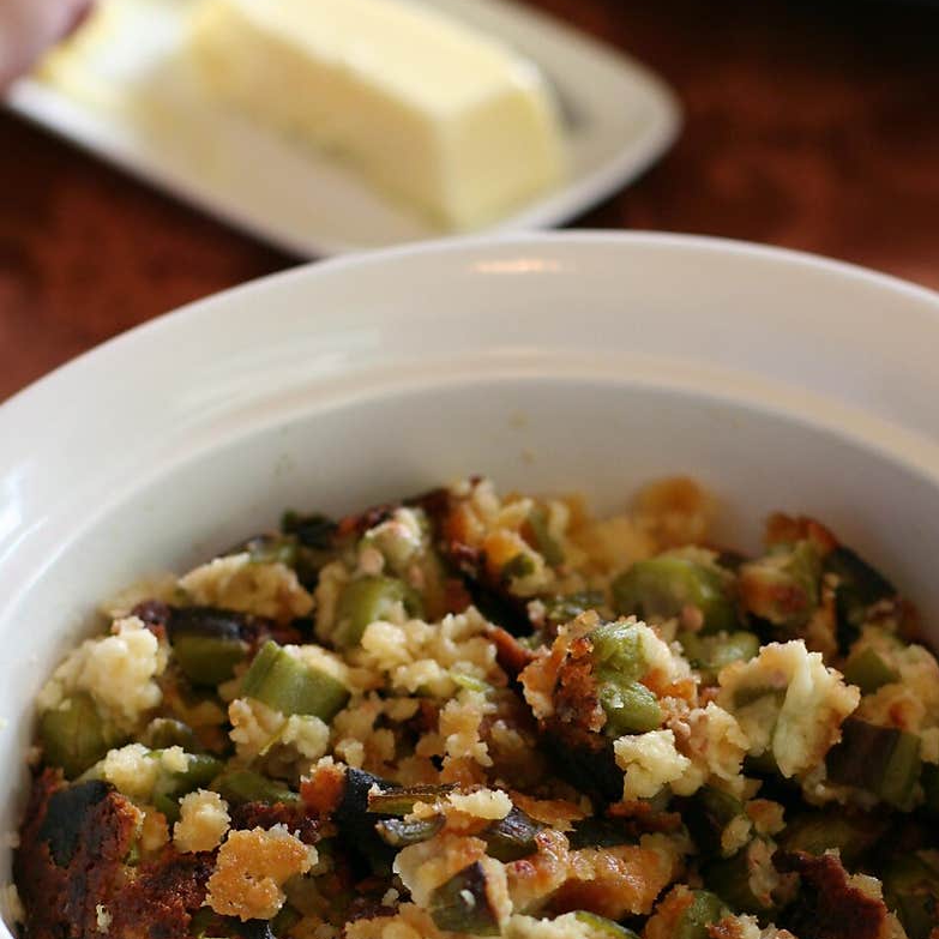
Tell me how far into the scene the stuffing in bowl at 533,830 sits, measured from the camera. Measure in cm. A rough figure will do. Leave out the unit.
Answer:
41
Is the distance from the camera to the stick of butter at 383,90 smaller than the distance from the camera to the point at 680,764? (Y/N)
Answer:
N.
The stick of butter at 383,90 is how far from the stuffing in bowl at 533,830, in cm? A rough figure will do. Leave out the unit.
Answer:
29
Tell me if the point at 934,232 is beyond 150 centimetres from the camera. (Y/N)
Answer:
N.
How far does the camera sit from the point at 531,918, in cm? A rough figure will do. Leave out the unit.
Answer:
40
